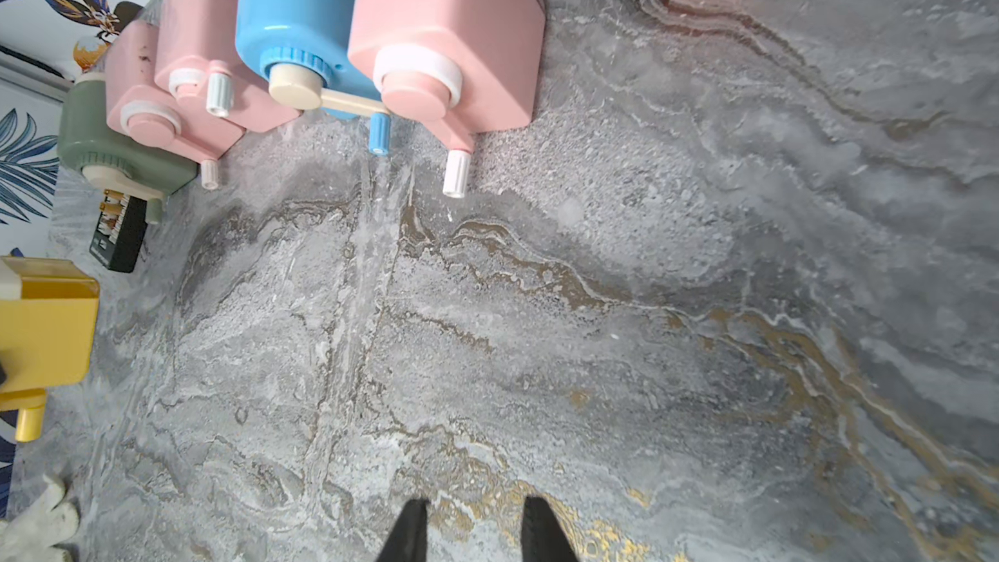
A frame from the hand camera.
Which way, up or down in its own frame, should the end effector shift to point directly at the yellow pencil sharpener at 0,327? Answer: Down.
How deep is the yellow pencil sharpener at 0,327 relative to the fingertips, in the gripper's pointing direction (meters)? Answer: 0.133 m.
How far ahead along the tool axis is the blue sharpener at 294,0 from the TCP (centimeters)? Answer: 17.3 cm.
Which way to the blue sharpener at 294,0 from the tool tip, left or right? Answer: Left.
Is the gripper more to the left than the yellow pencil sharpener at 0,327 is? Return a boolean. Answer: False
